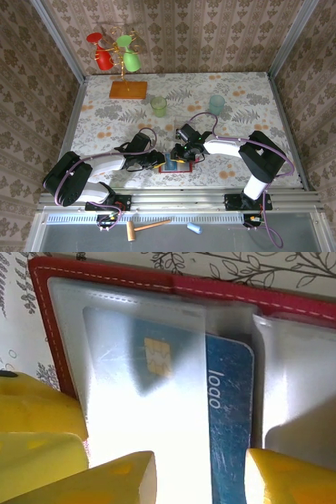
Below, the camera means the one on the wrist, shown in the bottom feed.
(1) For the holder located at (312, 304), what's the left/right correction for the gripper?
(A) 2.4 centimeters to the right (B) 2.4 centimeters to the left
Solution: A
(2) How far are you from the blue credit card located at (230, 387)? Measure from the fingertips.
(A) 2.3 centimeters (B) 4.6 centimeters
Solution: A
